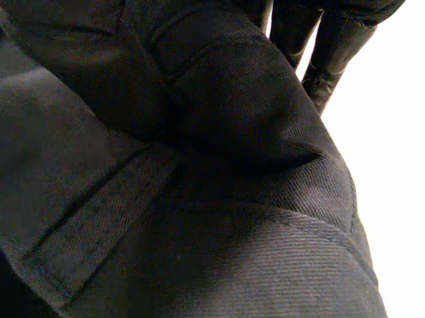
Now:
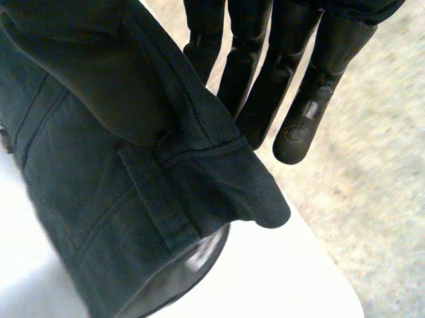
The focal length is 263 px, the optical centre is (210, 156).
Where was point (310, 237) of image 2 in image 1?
out of view
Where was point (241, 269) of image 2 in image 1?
out of view
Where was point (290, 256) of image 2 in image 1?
out of view
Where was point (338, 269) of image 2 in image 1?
out of view
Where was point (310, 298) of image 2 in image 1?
out of view
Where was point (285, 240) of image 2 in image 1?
out of view
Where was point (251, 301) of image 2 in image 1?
out of view
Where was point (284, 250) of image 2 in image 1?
out of view
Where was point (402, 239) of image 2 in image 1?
out of view
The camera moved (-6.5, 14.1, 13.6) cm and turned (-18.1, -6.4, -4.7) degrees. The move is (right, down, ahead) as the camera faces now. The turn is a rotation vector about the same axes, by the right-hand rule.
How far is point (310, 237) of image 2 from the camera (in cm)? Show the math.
In image 1: out of view, so can't triangulate
Depth by eye ≈ 59.9 cm
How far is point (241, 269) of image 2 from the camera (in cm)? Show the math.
In image 1: out of view, so can't triangulate
Depth by eye ≈ 35.7 cm
